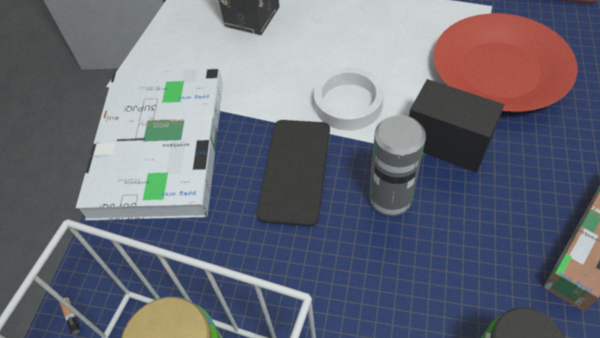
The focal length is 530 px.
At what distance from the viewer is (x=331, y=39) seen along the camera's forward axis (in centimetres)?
83.9

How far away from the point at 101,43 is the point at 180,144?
1354 mm

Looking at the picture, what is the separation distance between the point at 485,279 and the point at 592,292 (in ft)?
0.349

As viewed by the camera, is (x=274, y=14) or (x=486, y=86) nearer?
(x=486, y=86)

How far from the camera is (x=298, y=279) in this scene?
614mm

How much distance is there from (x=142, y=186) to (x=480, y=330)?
1.401ft

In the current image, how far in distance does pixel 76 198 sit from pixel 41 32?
85.1 cm

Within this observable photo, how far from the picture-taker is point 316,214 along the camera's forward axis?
652 millimetres

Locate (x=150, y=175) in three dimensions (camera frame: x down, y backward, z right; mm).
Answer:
(8, -673, -188)

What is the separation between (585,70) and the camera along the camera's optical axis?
0.770 m

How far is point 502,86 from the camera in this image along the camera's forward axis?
756 mm

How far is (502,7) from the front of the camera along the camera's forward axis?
2.812 feet

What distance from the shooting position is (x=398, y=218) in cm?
65.1

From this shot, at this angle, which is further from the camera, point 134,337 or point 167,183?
point 167,183

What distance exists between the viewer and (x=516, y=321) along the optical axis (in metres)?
0.474

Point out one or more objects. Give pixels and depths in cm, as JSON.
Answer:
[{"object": "box", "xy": [592, 246], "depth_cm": 57.1}, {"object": "can", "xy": [396, 163], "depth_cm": 56.0}, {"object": "battery", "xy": [70, 318], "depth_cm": 59.4}, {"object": "book", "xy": [154, 146], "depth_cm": 69.9}]

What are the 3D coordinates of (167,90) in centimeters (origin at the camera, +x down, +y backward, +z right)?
(-11.1, -75.6, -18.6)
